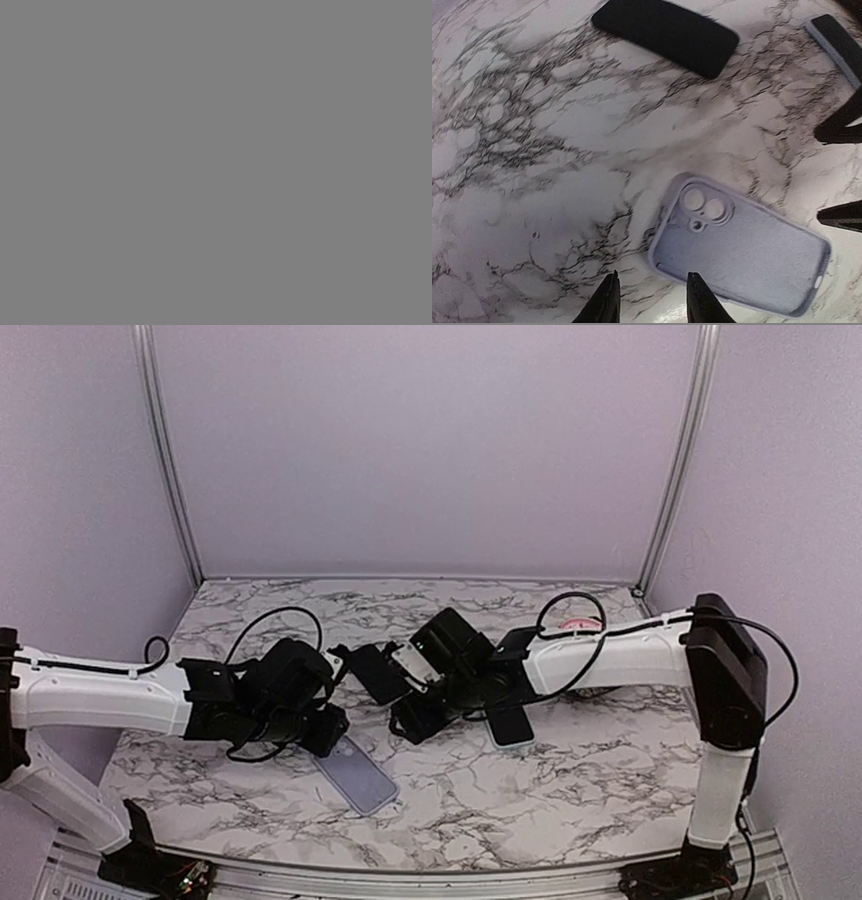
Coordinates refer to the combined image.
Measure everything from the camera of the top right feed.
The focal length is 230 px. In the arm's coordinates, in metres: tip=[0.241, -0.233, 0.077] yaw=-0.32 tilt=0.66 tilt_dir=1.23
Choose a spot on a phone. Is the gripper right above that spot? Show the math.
Phone: pixel (667, 34)
Going straight down, the gripper lands at: (653, 258)
Gap right in the image ≈ 0.019 m
Gap up in the image ≈ 0.198 m
Image right, in the arm's axes = (cos(yaw), sin(yaw)) = (cos(-0.32), sin(-0.32)) = (0.949, -0.315)
Image up, in the arm's axes = (-sin(yaw), cos(yaw)) = (0.315, 0.949)
Move = gap right × image right + gap up × image up = 0.019 × (0.949, -0.315) + 0.198 × (0.315, 0.949) = (0.080, 0.182) m
Target = tip + move = (0.241, -0.233) + (0.080, 0.182) = (0.321, -0.051) m
Length of the move = √(0.080² + 0.182²) = 0.199 m
Lined up (within 0.02 m)? 0.199 ≥ 0.02, so no
